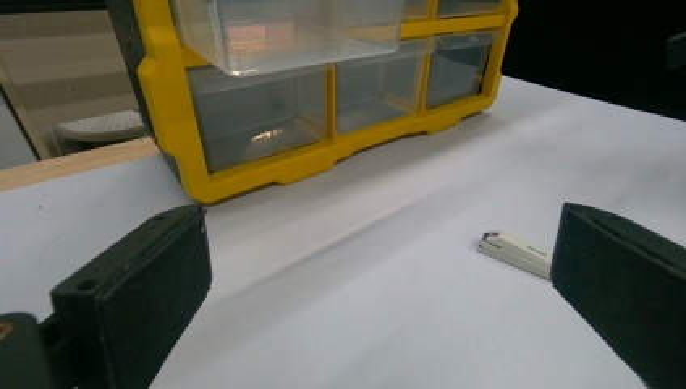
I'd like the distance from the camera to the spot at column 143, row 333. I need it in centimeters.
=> 6.2
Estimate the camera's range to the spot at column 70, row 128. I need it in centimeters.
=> 112.9
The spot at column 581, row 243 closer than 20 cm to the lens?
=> Yes
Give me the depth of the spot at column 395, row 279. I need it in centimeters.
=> 22.4
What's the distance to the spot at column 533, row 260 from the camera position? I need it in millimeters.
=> 231
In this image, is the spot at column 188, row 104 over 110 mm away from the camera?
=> Yes
